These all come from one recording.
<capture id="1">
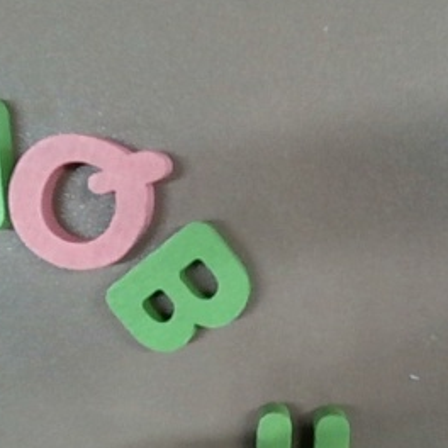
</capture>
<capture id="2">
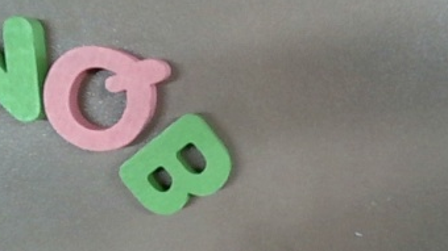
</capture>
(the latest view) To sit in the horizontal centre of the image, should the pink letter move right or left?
Right
